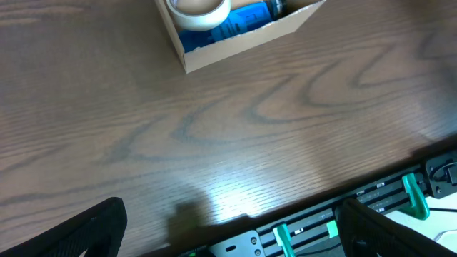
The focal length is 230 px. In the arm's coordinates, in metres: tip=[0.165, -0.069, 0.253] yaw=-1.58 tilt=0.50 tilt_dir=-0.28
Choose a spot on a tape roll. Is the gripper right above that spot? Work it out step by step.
Tape roll: at (202, 22)
Going straight down, the gripper lands at: (204, 156)
Offset right in the picture ~ -0.007 m
Offset up in the picture ~ 0.185 m
Picture right, in the arm's axes = (cos(yaw), sin(yaw)) = (cos(-1.58), sin(-1.58)) = (-0.009, -1.000)
Picture up, in the arm's axes = (-sin(yaw), cos(yaw)) = (1.000, -0.009)
Move = offset right * picture right + offset up * picture up = -0.007 * (-0.009, -1.000) + 0.185 * (1.000, -0.009) = (0.185, 0.005) m
Target = tip + move = (0.165, -0.069) + (0.185, 0.005) = (0.350, -0.064) m
Distance to move = sqrt(0.185**2 + 0.005**2) = 0.185 m
Lined up (within 0.02 m)? 0.185 >= 0.02, so no
